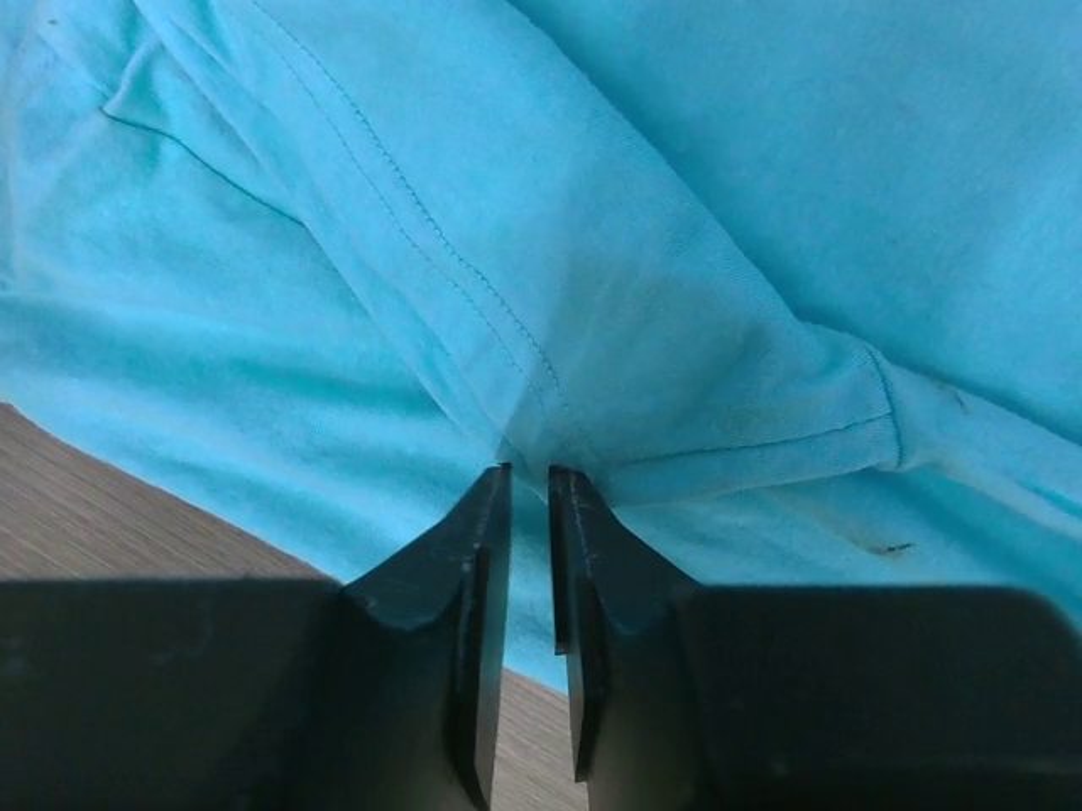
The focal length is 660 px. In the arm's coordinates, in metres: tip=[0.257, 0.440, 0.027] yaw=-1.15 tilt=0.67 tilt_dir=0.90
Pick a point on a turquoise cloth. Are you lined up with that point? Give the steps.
Turquoise cloth: at (731, 257)
Spot straight below the gripper: (531, 484)
Gap right in the image ≈ 0.041 m
Gap up in the image ≈ 0.052 m
Image right, in the arm's axes = (cos(yaw), sin(yaw)) = (cos(-1.15), sin(-1.15)) = (0.408, -0.913)
Image up, in the arm's axes = (-sin(yaw), cos(yaw)) = (0.913, 0.408)
Move = gap right * image right + gap up * image up = 0.041 * (0.408, -0.913) + 0.052 * (0.913, 0.408) = (0.064, -0.016) m
Goal = tip + move = (0.257, 0.440) + (0.064, -0.016) = (0.321, 0.424) m
Distance to move = sqrt(0.064^2 + (-0.016)^2) = 0.066 m
Lined up (within 0.02 m)? 0.066 >= 0.02, so no
